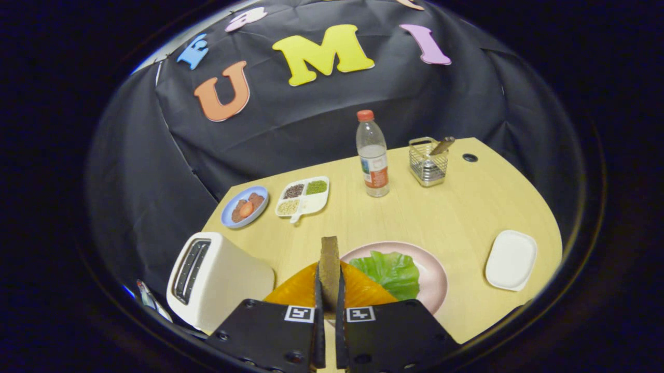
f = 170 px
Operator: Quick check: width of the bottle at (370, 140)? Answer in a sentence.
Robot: The physical width of the bottle at (370, 140) comes out to 5.8 centimetres.
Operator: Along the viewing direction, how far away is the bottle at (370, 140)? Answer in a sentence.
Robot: From the viewpoint of this photo, the bottle at (370, 140) is 31.6 centimetres away.
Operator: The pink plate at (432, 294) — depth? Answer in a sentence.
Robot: In this image, the depth of the pink plate at (432, 294) is roughly 17.7 centimetres.
